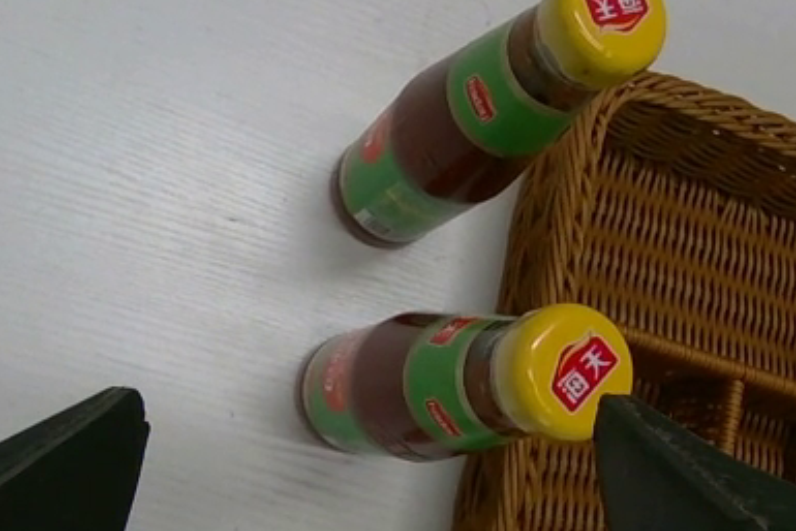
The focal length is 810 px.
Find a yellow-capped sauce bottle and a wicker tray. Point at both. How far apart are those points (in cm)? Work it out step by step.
Yellow-capped sauce bottle: at (488, 106), depth ≈ 24.6 cm
Wicker tray: at (710, 220), depth ≈ 43.7 cm
Offset across the image ≈ 14.2 cm
Depth offset = 43.7 − 24.6 = 19.1 cm
Straight-line distance = √(offset across the image² + depth offset²) = √(14.2² + 19.1²) = 23.8 cm
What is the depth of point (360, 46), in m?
0.389
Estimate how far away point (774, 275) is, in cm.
44.8
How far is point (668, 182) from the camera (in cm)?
43.1
